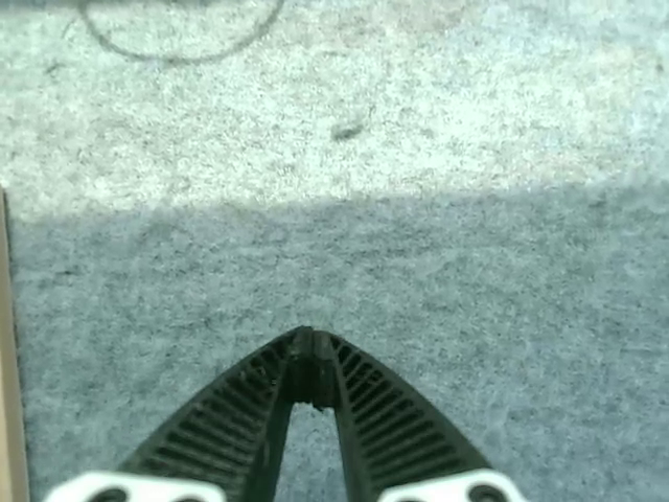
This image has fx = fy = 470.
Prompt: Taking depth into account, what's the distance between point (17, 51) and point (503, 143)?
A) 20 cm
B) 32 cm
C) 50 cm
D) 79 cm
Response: A

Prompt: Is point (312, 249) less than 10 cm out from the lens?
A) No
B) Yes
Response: A

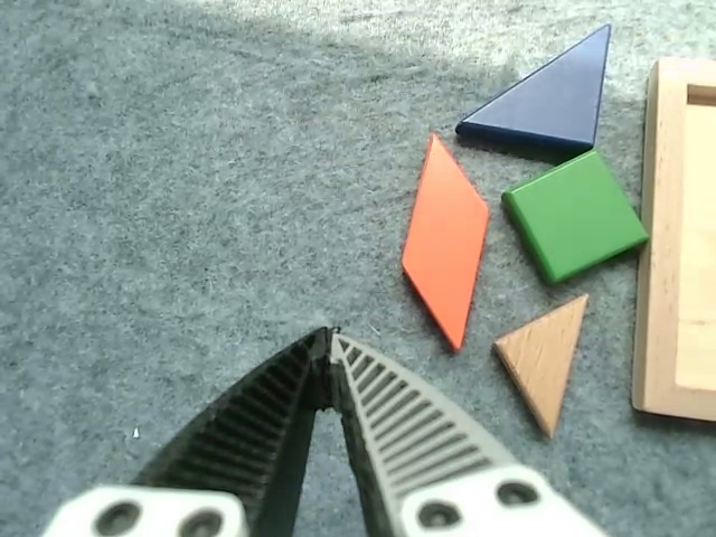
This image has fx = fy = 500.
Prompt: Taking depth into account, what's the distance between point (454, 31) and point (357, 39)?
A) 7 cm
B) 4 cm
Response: B

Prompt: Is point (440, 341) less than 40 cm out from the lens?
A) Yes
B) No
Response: A

